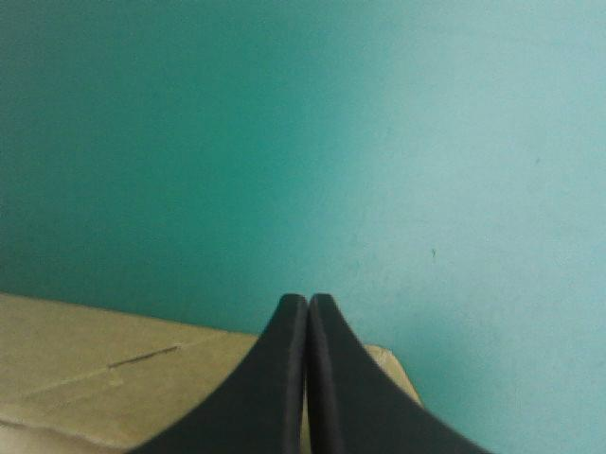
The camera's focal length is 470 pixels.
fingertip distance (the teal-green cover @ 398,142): 215 mm
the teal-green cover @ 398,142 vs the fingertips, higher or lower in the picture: higher
